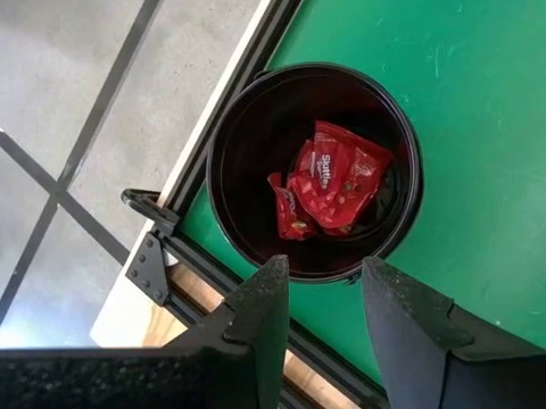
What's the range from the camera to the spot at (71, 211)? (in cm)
165.0
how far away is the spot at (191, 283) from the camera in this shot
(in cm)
41.0
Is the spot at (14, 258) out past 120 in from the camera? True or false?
false
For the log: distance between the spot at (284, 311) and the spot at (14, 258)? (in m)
2.121
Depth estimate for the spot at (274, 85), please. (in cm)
26.2
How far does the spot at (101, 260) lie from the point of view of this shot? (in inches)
61.9
